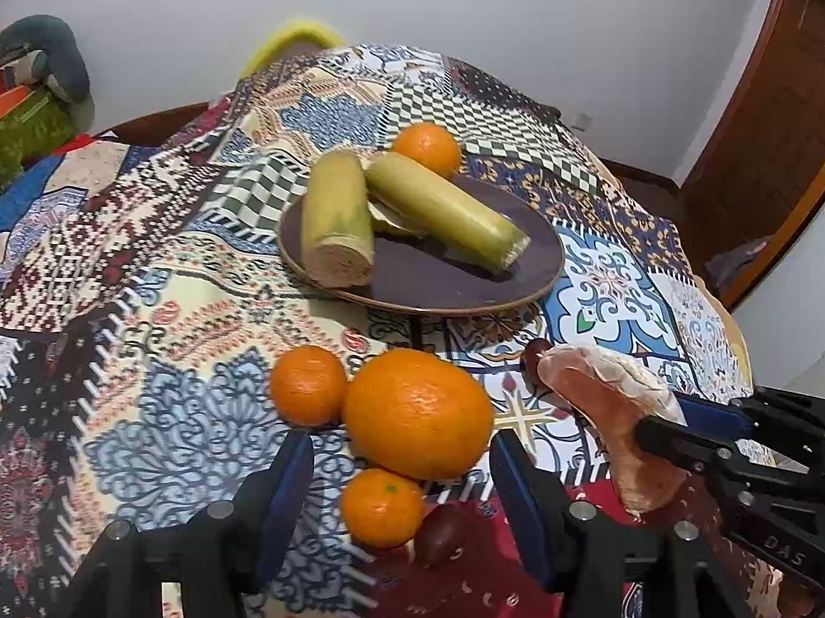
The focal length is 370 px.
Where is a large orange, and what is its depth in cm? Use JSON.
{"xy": [417, 415], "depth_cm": 13.0}
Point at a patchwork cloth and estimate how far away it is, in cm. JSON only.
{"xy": [151, 303], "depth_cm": 17.0}
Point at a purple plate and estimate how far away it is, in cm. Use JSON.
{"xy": [414, 275], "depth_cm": 22.5}
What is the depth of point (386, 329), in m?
0.207
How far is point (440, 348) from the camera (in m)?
0.206
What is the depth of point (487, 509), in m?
0.153
